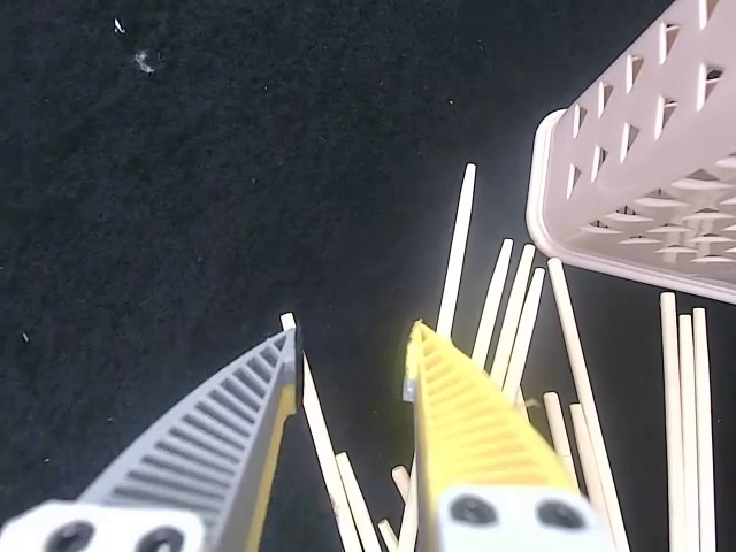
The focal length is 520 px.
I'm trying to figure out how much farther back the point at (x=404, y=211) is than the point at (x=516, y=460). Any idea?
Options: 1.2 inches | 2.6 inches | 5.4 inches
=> 5.4 inches
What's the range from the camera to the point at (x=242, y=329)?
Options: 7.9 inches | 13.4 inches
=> 7.9 inches
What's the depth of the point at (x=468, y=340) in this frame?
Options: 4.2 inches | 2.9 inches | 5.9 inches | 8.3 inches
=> 8.3 inches
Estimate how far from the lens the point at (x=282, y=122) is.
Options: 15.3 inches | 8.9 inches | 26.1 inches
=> 8.9 inches
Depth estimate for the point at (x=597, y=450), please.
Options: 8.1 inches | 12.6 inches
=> 8.1 inches
